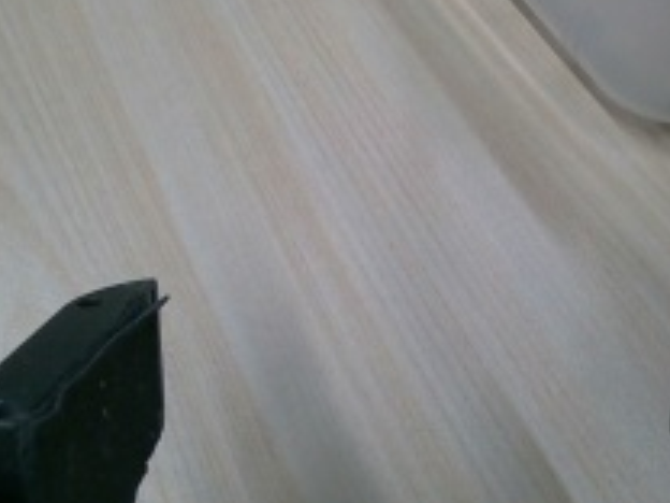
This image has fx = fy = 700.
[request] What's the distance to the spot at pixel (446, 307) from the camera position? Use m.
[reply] Approx. 0.147 metres
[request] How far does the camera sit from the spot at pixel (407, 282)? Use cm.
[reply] Approx. 15.0 centimetres
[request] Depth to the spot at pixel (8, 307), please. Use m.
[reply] Approx. 0.153 metres
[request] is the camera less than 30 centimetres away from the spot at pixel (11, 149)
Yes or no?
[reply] Yes
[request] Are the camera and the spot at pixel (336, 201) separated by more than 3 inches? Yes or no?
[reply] Yes
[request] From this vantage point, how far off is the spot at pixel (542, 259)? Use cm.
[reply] Approx. 15.1 centimetres
